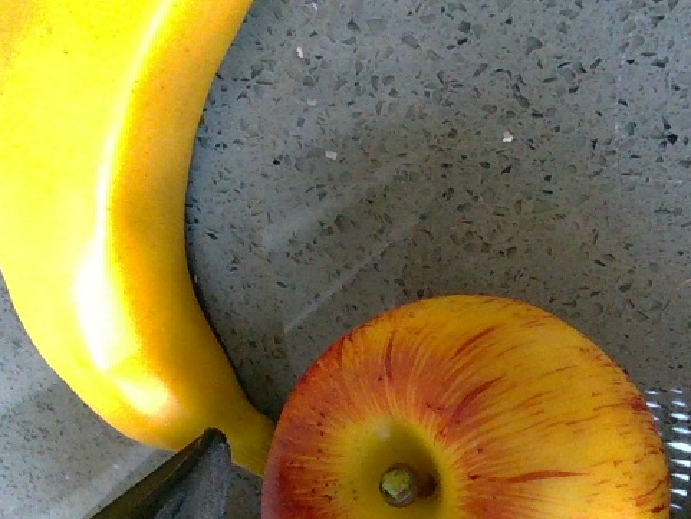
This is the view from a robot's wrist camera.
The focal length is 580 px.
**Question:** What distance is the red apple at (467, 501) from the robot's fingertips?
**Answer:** approx. 0.018 m

